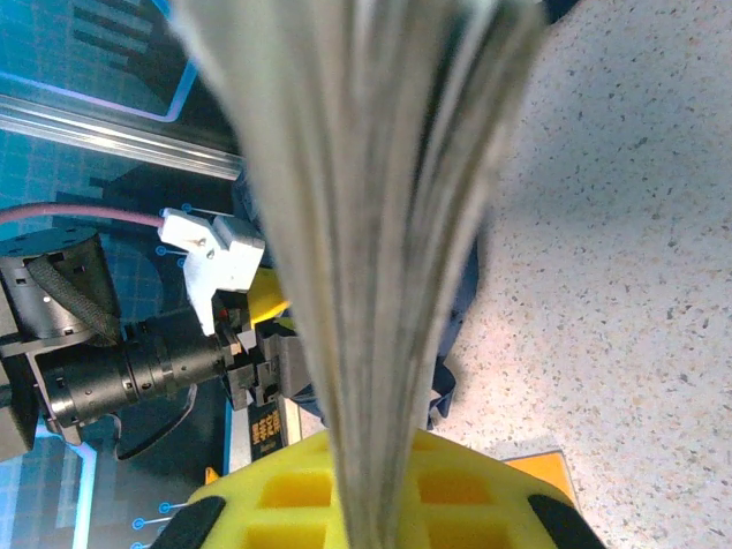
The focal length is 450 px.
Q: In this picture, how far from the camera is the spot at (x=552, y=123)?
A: About 0.300 meters.
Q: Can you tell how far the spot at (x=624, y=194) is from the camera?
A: About 0.254 meters.
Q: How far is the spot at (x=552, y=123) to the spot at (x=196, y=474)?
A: About 0.803 meters.
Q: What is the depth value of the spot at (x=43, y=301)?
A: About 0.255 meters.
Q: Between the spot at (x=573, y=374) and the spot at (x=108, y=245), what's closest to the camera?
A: The spot at (x=573, y=374).
